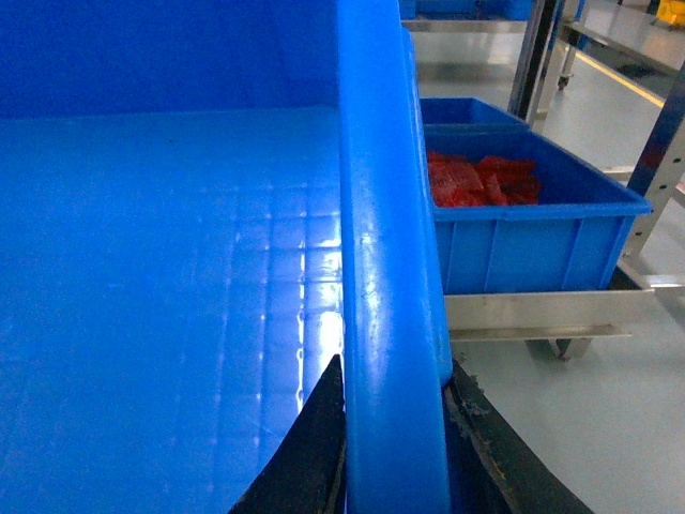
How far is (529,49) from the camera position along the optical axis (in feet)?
3.59

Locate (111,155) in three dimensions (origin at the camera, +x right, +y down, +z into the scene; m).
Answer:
(-0.159, -0.073, 0.284)

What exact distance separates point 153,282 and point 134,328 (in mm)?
28

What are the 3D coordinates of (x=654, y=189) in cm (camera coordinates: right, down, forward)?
(52.6, -13.3, 74.0)

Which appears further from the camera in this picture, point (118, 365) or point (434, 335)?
point (118, 365)

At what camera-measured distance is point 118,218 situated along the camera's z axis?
263 mm

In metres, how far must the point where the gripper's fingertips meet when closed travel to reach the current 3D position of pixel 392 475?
0.04

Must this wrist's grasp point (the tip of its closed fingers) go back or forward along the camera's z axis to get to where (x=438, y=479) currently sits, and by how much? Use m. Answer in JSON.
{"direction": "back", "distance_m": 0.033}

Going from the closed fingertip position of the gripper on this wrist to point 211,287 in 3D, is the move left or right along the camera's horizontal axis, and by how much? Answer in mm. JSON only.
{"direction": "left", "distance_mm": 89}

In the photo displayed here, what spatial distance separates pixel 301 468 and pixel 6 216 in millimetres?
294

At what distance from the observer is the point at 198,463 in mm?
207

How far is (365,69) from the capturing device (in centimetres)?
9.8

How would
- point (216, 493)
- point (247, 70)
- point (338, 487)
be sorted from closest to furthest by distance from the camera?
point (338, 487) → point (216, 493) → point (247, 70)

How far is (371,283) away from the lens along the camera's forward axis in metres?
0.08

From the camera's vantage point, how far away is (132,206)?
26.6 cm

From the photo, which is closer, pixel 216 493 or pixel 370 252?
pixel 370 252

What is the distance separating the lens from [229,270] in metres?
0.25

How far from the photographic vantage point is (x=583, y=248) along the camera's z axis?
690 mm

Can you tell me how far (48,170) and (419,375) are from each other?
30.6 cm

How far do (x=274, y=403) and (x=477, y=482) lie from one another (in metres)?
0.17

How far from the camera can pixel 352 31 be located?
103 mm

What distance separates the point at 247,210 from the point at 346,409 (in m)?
0.21

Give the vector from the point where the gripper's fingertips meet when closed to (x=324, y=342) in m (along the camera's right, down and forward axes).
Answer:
(-0.023, 0.018, 0.129)

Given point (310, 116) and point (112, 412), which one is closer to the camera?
point (112, 412)

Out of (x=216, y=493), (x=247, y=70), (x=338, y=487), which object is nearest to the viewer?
(x=338, y=487)

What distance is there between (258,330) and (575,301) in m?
0.66

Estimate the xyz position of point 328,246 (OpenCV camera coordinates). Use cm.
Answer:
(-1.4, -1.1, 25.5)
